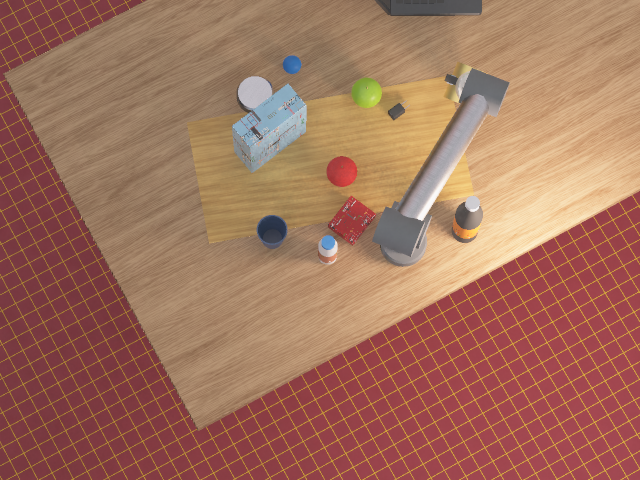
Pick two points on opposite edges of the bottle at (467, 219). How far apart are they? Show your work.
Physical span ≈ 5.9 cm
Endpoints: (455, 215), (480, 223)
Span in the image = √((480 - 455)² + (223 - 215)²) = 26 px
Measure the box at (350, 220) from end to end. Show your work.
Physical span ≈ 8.6 cm
Endpoints: (340, 235), (363, 205)
Span in the image = √((363 - 340)² + (235 - 205)²) = 38 px
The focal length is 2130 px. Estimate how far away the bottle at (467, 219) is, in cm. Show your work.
Distance = focal length · physical span / span in the image = 2130 · 5.9 / 26 = 483.3 cm
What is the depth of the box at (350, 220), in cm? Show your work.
Distance = focal length · physical span / span in the image = 2130 · 8.6 / 38 = 482.1 cm
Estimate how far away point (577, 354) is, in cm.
545.2
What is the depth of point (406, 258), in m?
4.74
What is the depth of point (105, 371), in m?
5.43
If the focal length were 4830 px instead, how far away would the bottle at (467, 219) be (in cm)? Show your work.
Distance = focal length · physical span / span in the image = 4830 · 5.9 / 26 = 1096.0 cm
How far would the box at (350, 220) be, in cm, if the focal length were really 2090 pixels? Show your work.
Distance = focal length · physical span / span in the image = 2090 · 8.6 / 38 = 473.0 cm
